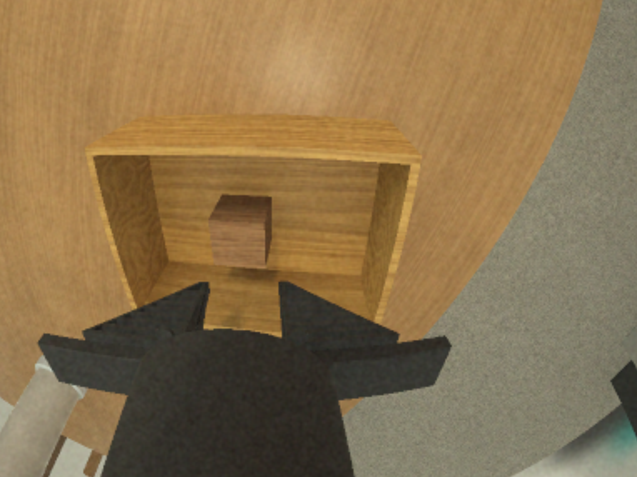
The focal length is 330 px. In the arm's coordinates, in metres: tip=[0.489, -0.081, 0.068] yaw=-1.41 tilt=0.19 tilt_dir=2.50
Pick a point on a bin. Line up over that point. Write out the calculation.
Bin: at (304, 209)
Spot straight below the gripper: (259, 229)
Offset right in the image ~ 0.023 m
Offset up in the image ~ -0.004 m
Image right, in the arm's axes = (cos(yaw), sin(yaw)) = (cos(-1.41), sin(-1.41)) = (0.160, -0.987)
Image up, in the arm's axes = (-sin(yaw), cos(yaw)) = (0.987, 0.160)
Move = offset right * image right + offset up * image up = 0.023 * (0.160, -0.987) + (-0.004) * (0.987, 0.160) = (0.000, -0.023) m
Goal = tip + move = (0.489, -0.081) + (0.000, -0.023) = (0.489, -0.104) m
Distance to move = sqrt(0.000**2 + (-0.023)**2) = 0.023 m
Already lined up (within 0.02 m)? 0.023 >= 0.02, so no
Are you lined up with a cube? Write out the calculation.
Cube: at (240, 230)
Spot straight below the gripper: (259, 229)
Offset right in the image ~ -0.009 m
Offset up in the image ~ -0.002 m
Image right, in the arm's axes = (cos(yaw), sin(yaw)) = (cos(-1.41), sin(-1.41)) = (0.160, -0.987)
Image up, in the arm's axes = (-sin(yaw), cos(yaw)) = (0.987, 0.160)
Move = offset right * image right + offset up * image up = -0.009 * (0.160, -0.987) + (-0.002) * (0.987, 0.160) = (-0.003, 0.009) m
Goal = tip + move = (0.489, -0.081) + (-0.003, 0.009) = (0.486, -0.072) m
Distance to move = sqrt((-0.003)**2 + 0.009**2) = 0.009 m
Lined up (within 0.02 m)? 0.009 < 0.02, so yes
